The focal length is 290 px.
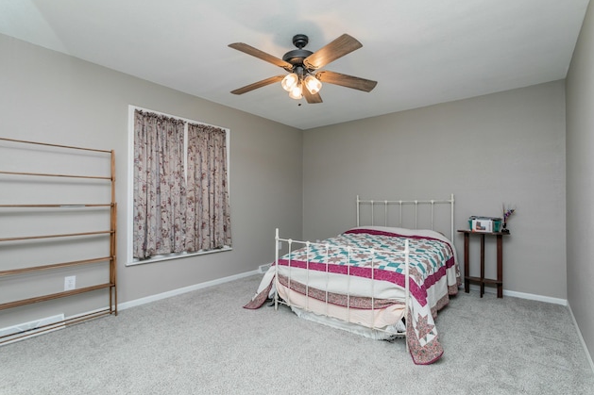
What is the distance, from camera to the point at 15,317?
248 cm

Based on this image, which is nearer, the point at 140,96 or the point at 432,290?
the point at 432,290

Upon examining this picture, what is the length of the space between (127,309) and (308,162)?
3.65 metres

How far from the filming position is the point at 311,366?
206cm

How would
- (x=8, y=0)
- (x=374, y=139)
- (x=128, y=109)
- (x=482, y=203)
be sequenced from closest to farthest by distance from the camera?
(x=8, y=0), (x=128, y=109), (x=482, y=203), (x=374, y=139)

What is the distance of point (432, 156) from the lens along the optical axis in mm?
4177

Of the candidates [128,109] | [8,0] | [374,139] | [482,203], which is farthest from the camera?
[374,139]

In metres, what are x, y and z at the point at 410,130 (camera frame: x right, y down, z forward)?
(1.68, -0.99, 4.35)

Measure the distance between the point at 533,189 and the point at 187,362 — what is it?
401cm

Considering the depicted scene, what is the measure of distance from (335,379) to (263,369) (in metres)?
0.50

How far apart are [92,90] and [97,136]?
459mm

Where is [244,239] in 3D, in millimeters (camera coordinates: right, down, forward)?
(-806, 648, 4469)

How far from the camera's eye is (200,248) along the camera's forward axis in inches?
151

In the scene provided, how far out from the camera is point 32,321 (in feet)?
8.37

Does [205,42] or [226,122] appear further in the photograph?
[226,122]

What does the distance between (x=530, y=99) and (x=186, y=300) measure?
468cm

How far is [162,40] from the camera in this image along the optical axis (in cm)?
252

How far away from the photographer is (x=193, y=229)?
12.2ft

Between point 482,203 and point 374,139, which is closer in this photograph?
point 482,203

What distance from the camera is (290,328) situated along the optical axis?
104 inches

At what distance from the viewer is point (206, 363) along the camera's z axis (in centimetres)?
209

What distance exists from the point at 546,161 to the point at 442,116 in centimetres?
131

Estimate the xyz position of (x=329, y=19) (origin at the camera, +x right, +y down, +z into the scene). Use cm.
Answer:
(24, -135, 222)
